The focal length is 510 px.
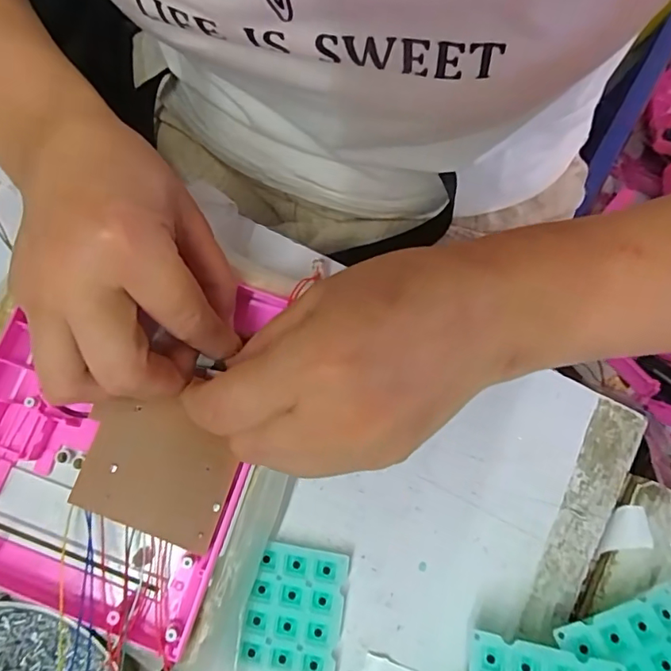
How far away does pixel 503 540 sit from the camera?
0.271 metres

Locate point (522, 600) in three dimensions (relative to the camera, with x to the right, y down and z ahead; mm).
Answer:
(91, 131, 266)

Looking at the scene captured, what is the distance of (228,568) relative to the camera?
0.741 feet

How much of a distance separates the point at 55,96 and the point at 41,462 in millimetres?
167

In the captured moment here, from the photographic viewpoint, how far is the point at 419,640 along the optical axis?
25.8 centimetres

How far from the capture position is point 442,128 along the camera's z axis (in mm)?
246

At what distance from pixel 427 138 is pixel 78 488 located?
0.781ft

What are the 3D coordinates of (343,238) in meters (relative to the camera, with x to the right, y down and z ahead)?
(0.005, -0.070, 0.362)

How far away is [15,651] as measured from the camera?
230 millimetres

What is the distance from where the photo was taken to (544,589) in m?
0.269

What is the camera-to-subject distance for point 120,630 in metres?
0.207

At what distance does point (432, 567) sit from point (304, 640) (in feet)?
0.238

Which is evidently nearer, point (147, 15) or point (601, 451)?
point (147, 15)

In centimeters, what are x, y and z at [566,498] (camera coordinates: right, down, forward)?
(11.7, 8.3, 27.8)

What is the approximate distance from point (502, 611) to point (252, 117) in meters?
0.303

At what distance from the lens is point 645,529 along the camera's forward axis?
0.866 feet

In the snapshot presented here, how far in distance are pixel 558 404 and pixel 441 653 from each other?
139mm

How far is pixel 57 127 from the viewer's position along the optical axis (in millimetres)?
199

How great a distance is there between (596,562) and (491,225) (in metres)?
0.209

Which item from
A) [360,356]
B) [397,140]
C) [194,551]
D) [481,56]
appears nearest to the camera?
[360,356]

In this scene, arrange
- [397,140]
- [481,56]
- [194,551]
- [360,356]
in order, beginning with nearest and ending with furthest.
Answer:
[360,356], [481,56], [194,551], [397,140]

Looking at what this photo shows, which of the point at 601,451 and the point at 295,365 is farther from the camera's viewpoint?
the point at 601,451
